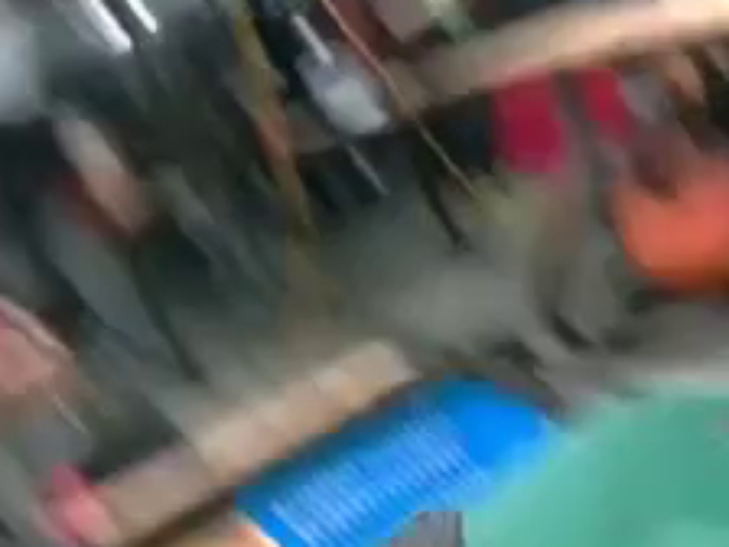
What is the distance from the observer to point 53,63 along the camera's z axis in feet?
11.734

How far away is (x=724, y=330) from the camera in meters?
2.640

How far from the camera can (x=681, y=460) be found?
1.544 ft

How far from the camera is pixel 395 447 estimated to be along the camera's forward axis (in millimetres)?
639

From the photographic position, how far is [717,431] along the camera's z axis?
45.8cm

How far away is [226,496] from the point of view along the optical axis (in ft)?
2.229

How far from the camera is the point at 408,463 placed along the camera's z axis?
2.015ft

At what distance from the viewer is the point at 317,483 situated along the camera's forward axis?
0.631m

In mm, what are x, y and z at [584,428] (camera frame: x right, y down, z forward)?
(101, 71, 478)

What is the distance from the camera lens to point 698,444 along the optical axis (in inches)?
18.31
